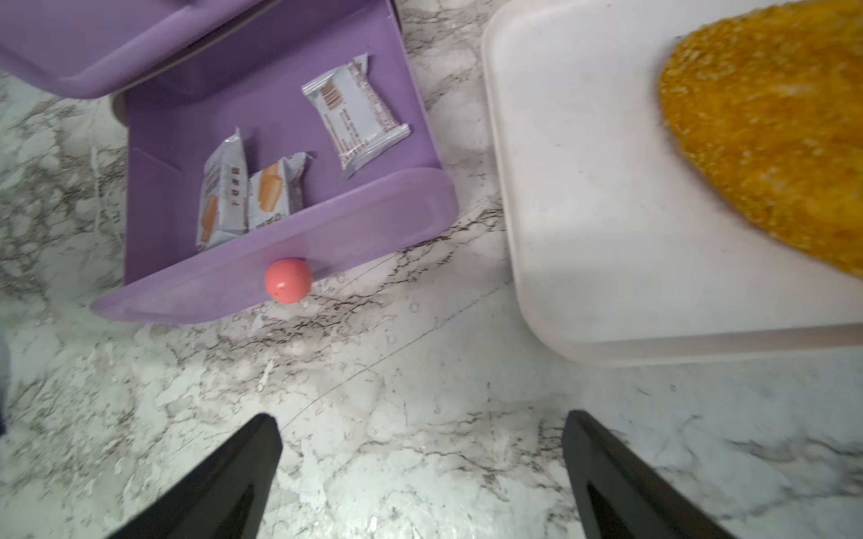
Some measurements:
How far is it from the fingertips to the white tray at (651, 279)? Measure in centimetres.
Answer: about 13.8 cm
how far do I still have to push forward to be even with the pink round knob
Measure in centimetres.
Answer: about 7.5 cm
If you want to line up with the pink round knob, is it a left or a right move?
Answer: left
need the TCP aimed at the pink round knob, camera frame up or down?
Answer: up
